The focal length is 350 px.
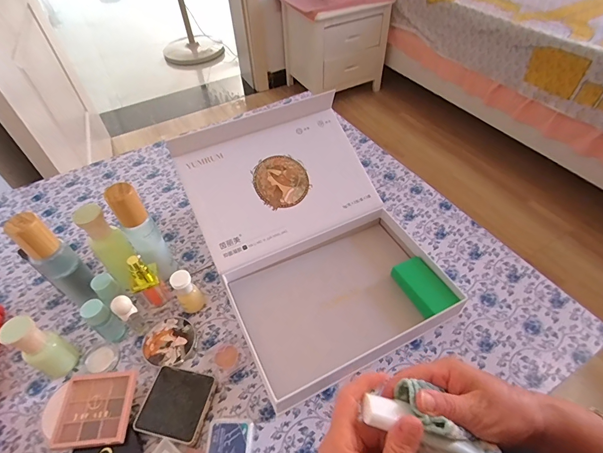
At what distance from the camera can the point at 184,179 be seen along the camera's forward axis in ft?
1.777

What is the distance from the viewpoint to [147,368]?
1.517ft

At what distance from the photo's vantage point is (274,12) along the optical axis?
6.169 ft

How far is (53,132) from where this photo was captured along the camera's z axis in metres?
1.015

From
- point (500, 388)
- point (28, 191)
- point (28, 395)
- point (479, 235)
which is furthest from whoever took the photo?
point (28, 191)

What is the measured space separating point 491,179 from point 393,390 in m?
1.551

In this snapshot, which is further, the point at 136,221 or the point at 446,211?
the point at 446,211

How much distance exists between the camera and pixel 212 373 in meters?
0.450

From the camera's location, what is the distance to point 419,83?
1.969m

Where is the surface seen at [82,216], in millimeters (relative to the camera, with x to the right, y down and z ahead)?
(-280, -14, 444)

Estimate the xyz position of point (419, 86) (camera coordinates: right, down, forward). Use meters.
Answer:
(0.664, -0.791, 1.963)

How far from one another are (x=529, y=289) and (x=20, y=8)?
65.06 inches

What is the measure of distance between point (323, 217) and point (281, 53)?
1811 millimetres

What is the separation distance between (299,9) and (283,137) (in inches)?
61.08

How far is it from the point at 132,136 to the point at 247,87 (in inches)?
33.41

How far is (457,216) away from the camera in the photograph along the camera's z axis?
2.040 ft

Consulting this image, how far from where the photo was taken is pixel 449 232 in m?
0.600

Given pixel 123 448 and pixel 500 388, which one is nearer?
pixel 500 388

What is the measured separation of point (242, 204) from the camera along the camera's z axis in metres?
0.542

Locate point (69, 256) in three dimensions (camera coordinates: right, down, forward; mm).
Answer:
(-296, 38, 443)

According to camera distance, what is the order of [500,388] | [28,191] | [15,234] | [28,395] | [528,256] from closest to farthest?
[500,388]
[15,234]
[28,395]
[28,191]
[528,256]

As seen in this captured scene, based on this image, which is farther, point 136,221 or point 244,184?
point 244,184

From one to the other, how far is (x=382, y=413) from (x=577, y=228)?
4.953ft
